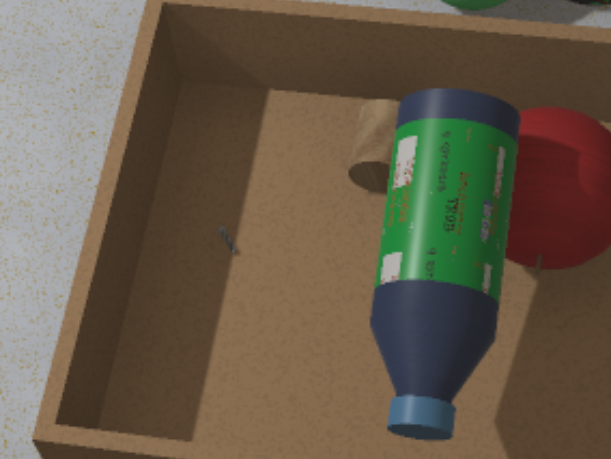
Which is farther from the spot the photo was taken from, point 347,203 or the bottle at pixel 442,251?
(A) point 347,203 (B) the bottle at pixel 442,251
A
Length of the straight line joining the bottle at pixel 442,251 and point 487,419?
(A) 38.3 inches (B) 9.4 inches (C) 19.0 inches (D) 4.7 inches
D
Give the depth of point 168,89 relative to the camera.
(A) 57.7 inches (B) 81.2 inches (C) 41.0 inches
C
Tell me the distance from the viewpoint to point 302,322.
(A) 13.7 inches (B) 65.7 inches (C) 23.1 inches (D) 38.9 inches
D
